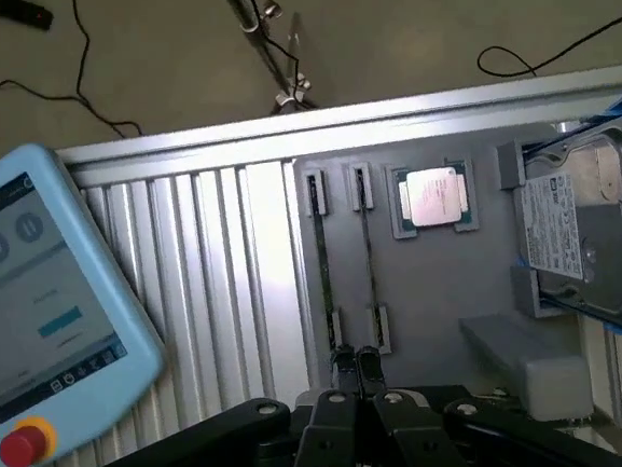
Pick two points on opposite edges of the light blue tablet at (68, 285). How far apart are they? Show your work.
Actual span ≈ 21.8 cm
Endpoints: (68, 176), (68, 451)
Span in the image = 451 - 176 = 275 px
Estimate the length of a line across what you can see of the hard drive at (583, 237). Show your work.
Actual span ≈ 10.0 cm
Endpoints: (573, 135), (592, 315)
Span in the image = √((592 - 573)² + (315 - 135)²) = 181 px
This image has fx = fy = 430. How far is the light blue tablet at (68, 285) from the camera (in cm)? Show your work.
Distance from the camera = focal length · actual span / span in the image = 430 · 21.8 / 275 = 34.1 cm
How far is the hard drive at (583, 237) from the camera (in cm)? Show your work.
Distance from the camera = focal length · actual span / span in the image = 430 · 10.0 / 181 = 23.8 cm
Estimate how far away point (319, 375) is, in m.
0.350
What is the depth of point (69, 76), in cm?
126.0
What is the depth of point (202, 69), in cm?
123.1
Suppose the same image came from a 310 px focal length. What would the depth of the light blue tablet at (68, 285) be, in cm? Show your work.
Distance from the camera = focal length · actual span / span in the image = 310 · 21.8 / 275 = 24.6 cm
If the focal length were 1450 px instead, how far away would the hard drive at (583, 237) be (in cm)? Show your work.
Distance from the camera = focal length · actual span / span in the image = 1450 · 10.0 / 181 = 80.1 cm
